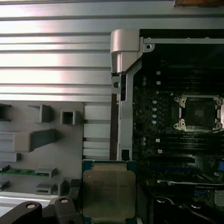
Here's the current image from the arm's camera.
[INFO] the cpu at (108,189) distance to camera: 14.7 centimeters
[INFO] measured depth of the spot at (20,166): 40.1 centimeters
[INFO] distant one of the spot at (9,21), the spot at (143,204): the spot at (9,21)
